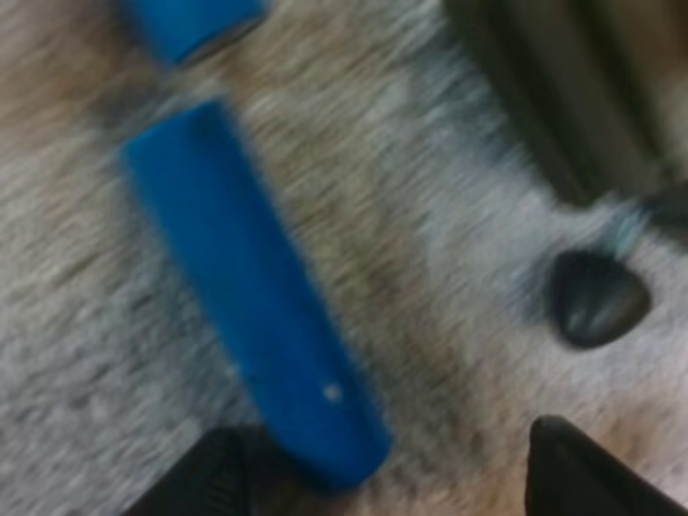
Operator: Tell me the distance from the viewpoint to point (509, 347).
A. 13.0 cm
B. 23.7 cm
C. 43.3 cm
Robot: A
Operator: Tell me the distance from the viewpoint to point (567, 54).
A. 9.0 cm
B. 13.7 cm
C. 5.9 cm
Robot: A
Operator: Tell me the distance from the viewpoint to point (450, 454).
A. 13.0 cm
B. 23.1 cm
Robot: A
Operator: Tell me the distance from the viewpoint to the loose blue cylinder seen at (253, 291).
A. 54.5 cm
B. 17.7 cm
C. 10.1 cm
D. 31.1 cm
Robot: C
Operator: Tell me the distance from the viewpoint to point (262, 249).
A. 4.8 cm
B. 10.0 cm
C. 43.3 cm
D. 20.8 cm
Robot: B
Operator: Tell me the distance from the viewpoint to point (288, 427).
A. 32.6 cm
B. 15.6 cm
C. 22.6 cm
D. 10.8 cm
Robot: D
